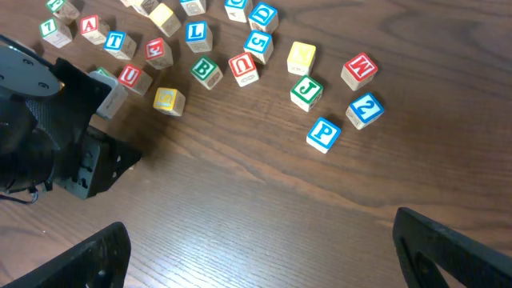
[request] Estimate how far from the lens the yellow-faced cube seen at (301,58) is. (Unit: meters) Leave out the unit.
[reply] 0.33
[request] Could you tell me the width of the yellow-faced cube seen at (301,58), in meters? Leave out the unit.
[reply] 0.03
